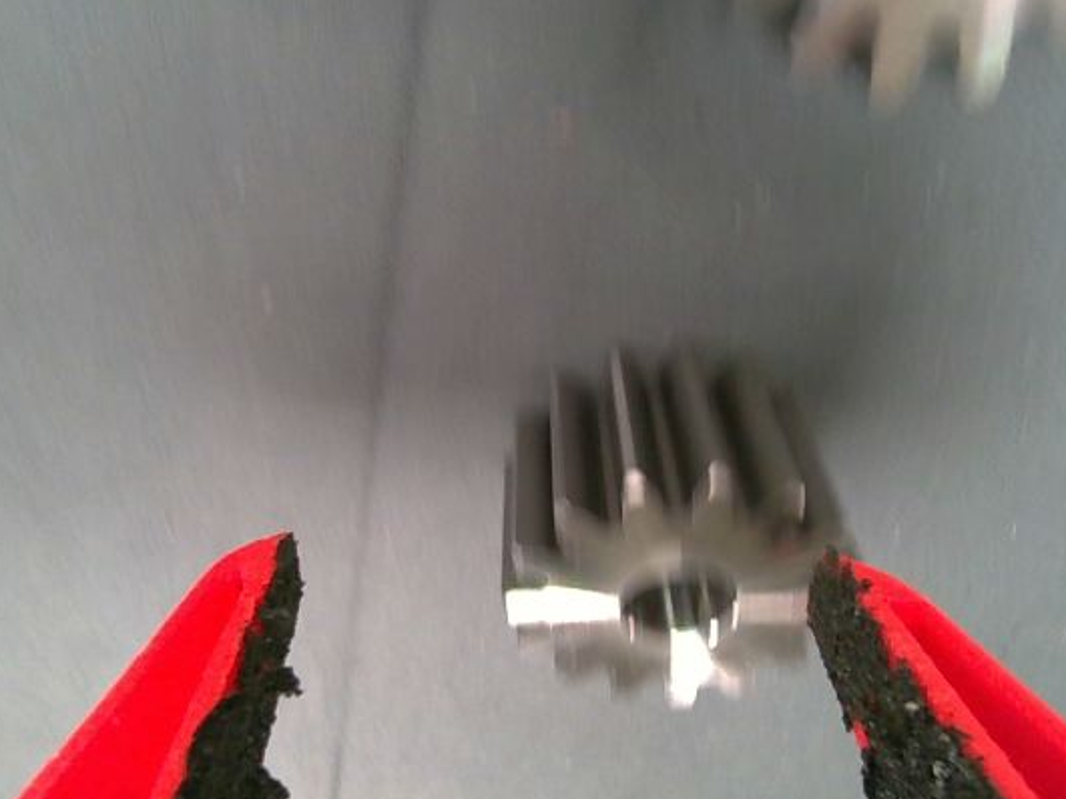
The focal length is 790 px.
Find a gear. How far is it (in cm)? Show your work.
Position in the image: (673, 514)
Edges: (506, 518), (846, 540)
Apparent span = √((846 − 506)² + (540 − 518)²) = 341 px
True span ≈ 4.9 cm
Depth = focal length × true span ÷ apparent span = 790 × 4.9 ÷ 341 = 11.4 cm
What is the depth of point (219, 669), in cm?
7.3
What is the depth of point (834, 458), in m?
0.135
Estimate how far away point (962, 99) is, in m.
0.098
